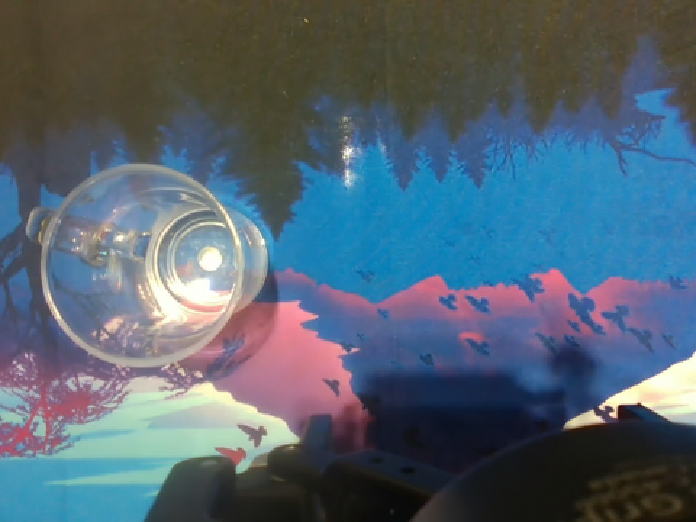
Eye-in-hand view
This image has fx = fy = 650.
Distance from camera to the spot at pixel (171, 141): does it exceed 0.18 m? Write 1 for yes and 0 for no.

1

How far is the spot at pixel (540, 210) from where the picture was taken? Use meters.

0.420 m.

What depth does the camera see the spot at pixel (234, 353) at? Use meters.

0.427 m.

